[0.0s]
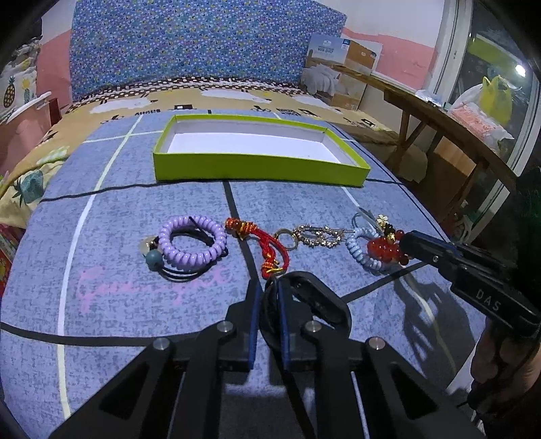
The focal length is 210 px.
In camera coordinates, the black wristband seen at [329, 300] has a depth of 11.9 cm.
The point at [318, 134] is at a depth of 35.8 cm.
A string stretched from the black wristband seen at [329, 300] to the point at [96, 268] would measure 17.2 cm.
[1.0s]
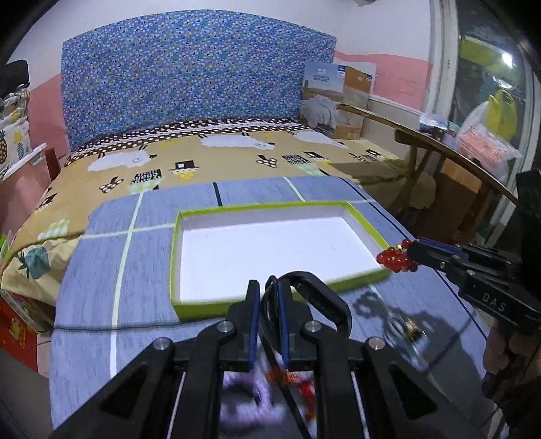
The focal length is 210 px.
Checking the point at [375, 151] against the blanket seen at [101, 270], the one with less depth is the blanket seen at [101, 270].
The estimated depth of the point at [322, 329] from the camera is 7.4 cm.
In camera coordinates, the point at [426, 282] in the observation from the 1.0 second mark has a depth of 25.3 cm.
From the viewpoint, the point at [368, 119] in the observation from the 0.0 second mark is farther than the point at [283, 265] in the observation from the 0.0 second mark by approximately 95.3 cm.
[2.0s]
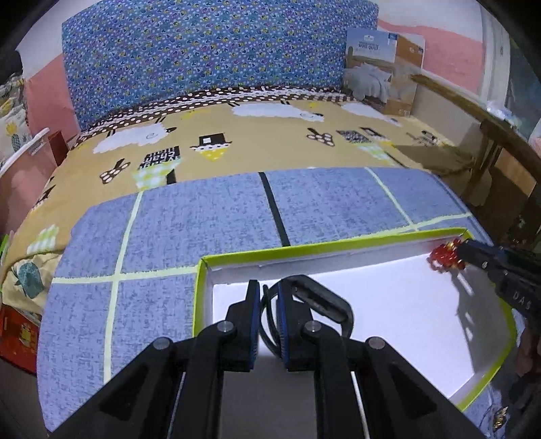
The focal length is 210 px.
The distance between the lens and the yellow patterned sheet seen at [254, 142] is 48.4 cm.
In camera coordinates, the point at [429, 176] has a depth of 28.5 cm.
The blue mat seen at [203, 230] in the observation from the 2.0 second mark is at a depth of 18.9 cm.
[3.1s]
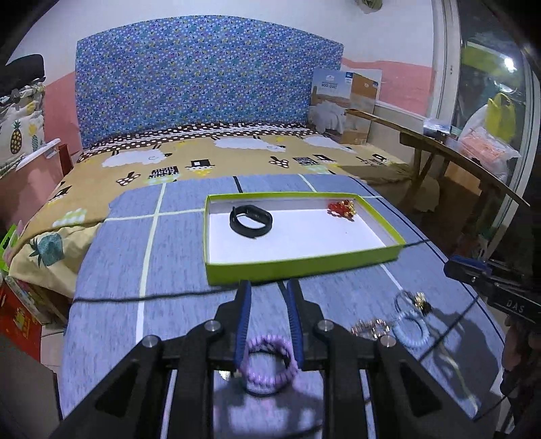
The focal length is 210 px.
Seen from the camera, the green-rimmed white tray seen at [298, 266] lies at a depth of 22.6 cm.
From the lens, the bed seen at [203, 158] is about 74.3 cm away.
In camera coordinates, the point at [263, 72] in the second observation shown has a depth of 110.6 cm.
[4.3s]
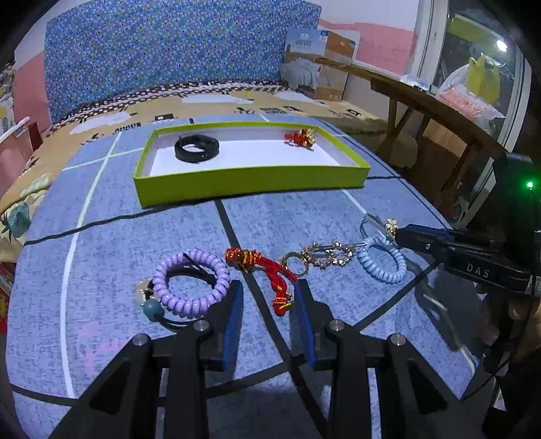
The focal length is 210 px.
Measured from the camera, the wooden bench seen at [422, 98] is 33.3 cm away.
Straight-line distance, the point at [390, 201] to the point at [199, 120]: 37.9 cm.
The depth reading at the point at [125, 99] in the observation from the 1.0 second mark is 84.1 cm.
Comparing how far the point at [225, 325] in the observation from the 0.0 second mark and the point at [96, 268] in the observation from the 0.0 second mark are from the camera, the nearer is the point at [225, 325] in the observation from the 0.0 second mark.
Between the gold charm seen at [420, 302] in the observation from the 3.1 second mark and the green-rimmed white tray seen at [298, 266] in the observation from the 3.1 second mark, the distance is 16.9 cm.
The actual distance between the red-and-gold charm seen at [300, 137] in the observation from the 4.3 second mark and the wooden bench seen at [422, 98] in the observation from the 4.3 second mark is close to 38.7 cm.
